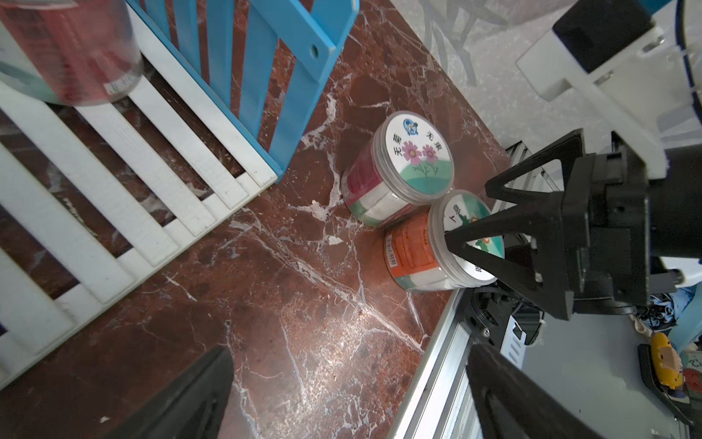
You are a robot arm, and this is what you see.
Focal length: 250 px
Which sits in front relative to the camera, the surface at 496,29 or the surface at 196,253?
the surface at 196,253
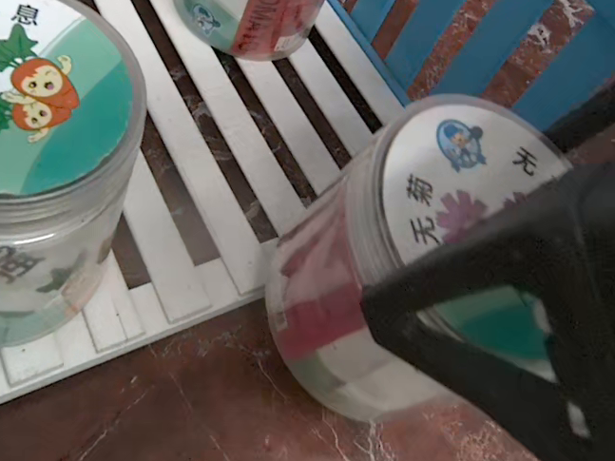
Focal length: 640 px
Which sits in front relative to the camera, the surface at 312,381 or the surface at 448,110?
the surface at 448,110
